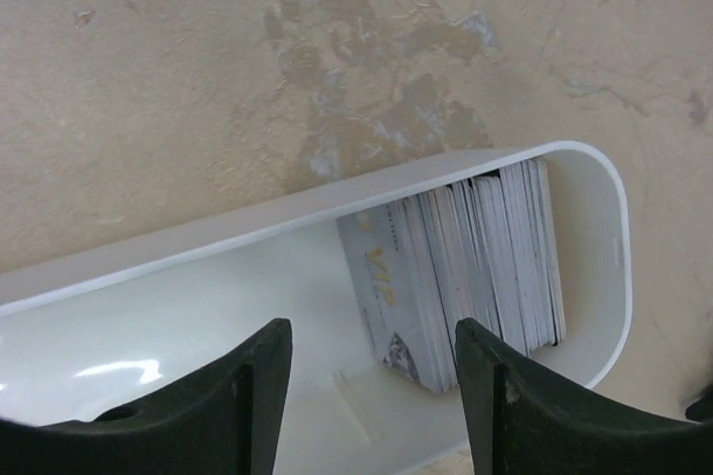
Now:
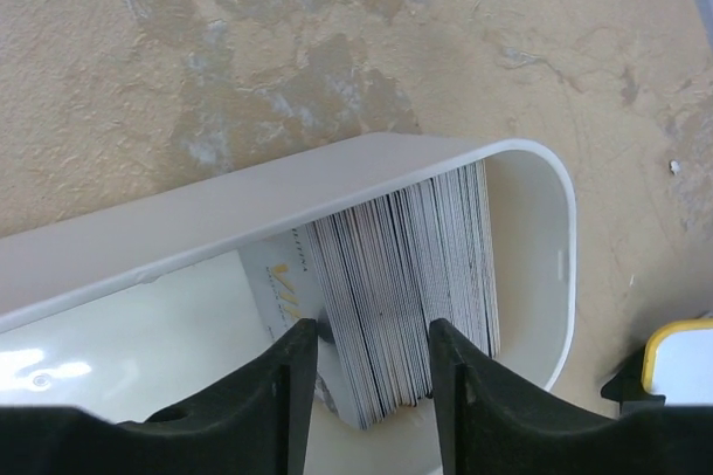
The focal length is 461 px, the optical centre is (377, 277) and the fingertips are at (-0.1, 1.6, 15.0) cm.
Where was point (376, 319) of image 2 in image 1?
[453, 294]
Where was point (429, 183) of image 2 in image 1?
[497, 178]
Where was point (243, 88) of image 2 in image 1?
[352, 117]
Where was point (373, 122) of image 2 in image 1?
[453, 143]
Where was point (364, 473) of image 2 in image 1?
[440, 426]
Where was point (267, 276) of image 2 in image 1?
[365, 261]
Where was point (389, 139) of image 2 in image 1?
[466, 152]
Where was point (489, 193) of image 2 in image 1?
[551, 193]
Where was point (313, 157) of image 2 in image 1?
[403, 166]
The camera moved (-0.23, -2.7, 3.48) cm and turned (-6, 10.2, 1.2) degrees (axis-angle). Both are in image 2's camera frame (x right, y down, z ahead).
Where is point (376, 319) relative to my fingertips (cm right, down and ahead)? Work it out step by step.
Match in image 1: (453, 294)
Lens distortion: small
Corrected for the turn = (453, 294) rotated by (6, -10.2, -1.2) degrees = (370, 245)
Parallax in y = 245 - 319 = -74 px
Pixels from centre = 245 - 277 = -32 px
Depth = (focal length * move down - pixels from centre * move ahead) / parallax = (461 * (-2.7) - (-32) * 3.48) / (-74) = (-1244.7 - (-111.36)) / (-74) = -1133.34 / (-74) = 15.3 cm
Right of the camera = (x - centre x) * depth / focal length = (376 - 377) * 15.3 / 461 = 0.0 cm
Down from the camera = (y - centre y) * depth / focal length = (319 - 277) * 15.3 / 461 = 1.4 cm
Offset = (right, down, depth) - fingertips = (0.0, 1.4, 15.3) - (-0.1, 1.6, 15.0) = (0.1, -0.2, 0.3) cm
Between the fingers? yes
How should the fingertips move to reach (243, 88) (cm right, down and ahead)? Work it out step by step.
Match in image 1: (352, 117)
Lens distortion: small
Corrected for the turn = (352, 117) rotated by (6, -10.2, -1.2) degrees = (261, 57)
Parallax in y = 57 - 88 = -31 px
Pixels from centre = 57 - 277 = -220 px
Depth = (focal length * move down - pixels from centre * move ahead) / parallax = (461 * (-2.7) - (-220) * 3.48) / (-31) = (-1244.7 - (-765.6)) / (-31) = -479.1 / (-31) = 15.5 cm
Right of the camera = (x - centre x) * depth / focal length = (243 - 377) * 15.5 / 461 = -4.5 cm
Down from the camera = (y - centre y) * depth / focal length = (88 - 277) * 15.5 / 461 = -6.4 cm
Offset = (right, down, depth) - fingertips = (-4.5, -6.4, 15.5) - (-0.1, 1.6, 15.0) = (-4.4, -8.0, 0.5) cm
Between the fingers? no
